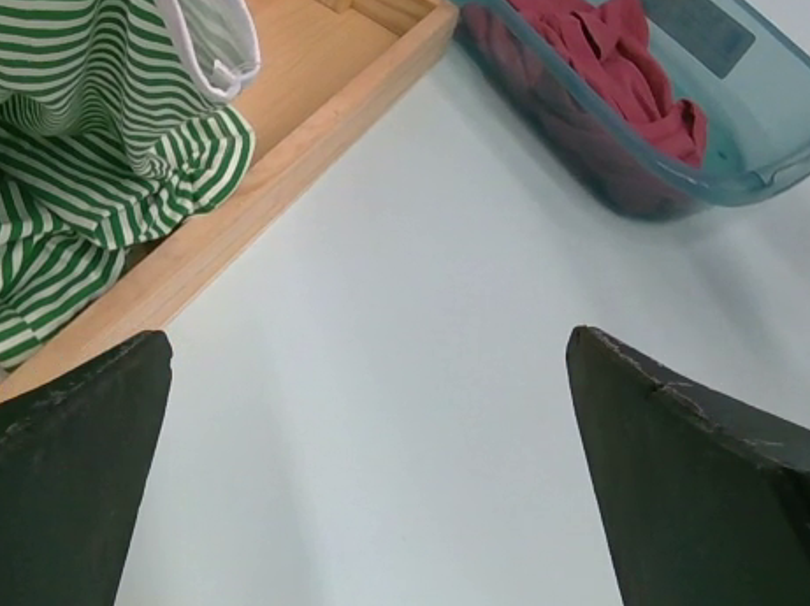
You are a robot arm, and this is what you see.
**Question:** The green-and-white striped garment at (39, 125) - right of the hand or not?
**Answer:** Nope.

**Question:** With 30 cm more along my pointing direction, would I still be short of the green-and-white striped garment?
**Answer:** Nope.

